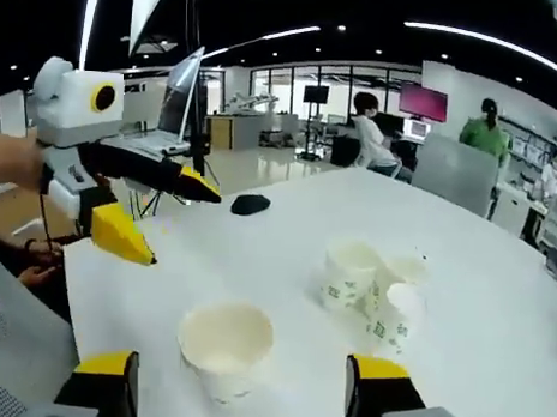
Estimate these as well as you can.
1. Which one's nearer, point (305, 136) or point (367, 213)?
point (367, 213)
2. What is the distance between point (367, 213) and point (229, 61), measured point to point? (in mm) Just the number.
6080
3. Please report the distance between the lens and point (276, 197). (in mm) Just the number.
711
